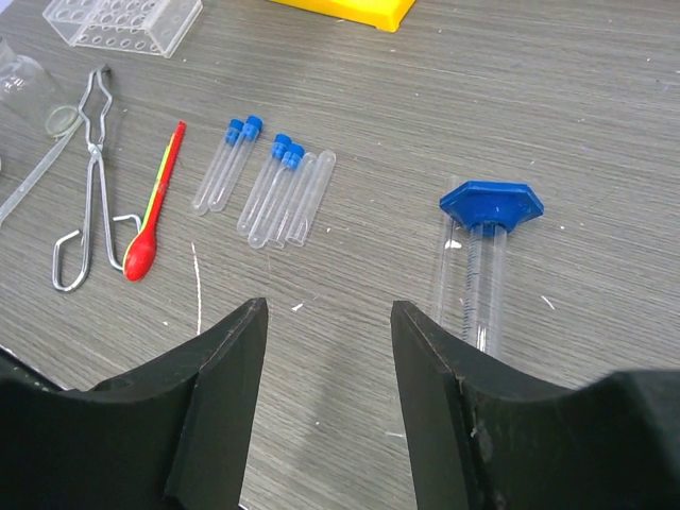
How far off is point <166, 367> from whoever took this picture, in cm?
Approximately 8.5 centimetres
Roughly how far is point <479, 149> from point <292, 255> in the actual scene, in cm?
Approximately 15.0 centimetres
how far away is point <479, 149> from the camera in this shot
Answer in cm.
Approximately 29.1 centimetres
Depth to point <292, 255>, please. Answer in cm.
Approximately 28.6 centimetres
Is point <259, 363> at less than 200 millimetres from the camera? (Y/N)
Y
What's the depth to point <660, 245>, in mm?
Approximately 242 millimetres
